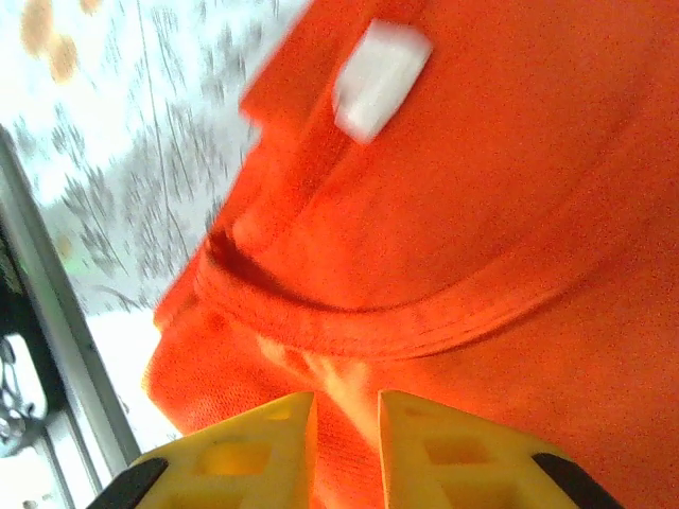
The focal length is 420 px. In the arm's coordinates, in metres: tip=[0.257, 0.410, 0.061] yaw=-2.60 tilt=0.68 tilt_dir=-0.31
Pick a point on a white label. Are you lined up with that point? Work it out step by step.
White label: at (382, 76)
Spot straight below the gripper: (391, 384)
Gap right in the picture ≈ 0.006 m (measured parallel to the ground, though from here the point appears left of the landing spot)
Gap up in the picture ≈ 0.082 m
Picture right, in the arm's axes = (cos(yaw), sin(yaw)) = (cos(-2.60), sin(-2.60)) = (-0.857, -0.516)
Picture up, in the arm's axes = (-sin(yaw), cos(yaw)) = (0.516, -0.857)
Move = gap right * picture right + gap up * picture up = 0.006 * (-0.857, -0.516) + 0.082 * (0.516, -0.857) = (0.037, -0.073) m
New position = tip + move = (0.257, 0.410) + (0.037, -0.073) = (0.294, 0.337) m
Distance to move = sqrt(0.037^2 + (-0.073)^2) = 0.082 m
Lined up (within 0.02 m)? 0.082 >= 0.02, so no
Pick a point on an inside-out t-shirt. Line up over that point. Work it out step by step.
Inside-out t-shirt: at (509, 244)
Spot straight below the gripper: (391, 384)
Gap right in the picture ≈ 0.033 m
Gap up in the picture ≈ 0.038 m
Picture right, in the arm's axes = (cos(yaw), sin(yaw)) = (cos(-2.60), sin(-2.60)) = (-0.857, -0.516)
Picture up, in the arm's axes = (-sin(yaw), cos(yaw)) = (0.516, -0.857)
Move = gap right * picture right + gap up * picture up = 0.033 * (-0.857, -0.516) + 0.038 * (0.516, -0.857) = (-0.009, -0.050) m
New position = tip + move = (0.257, 0.410) + (-0.009, -0.050) = (0.248, 0.360) m
Distance to move = sqrt((-0.009)^2 + (-0.050)^2) = 0.051 m
Already lined up (within 0.02 m)? 0.051 >= 0.02, so no
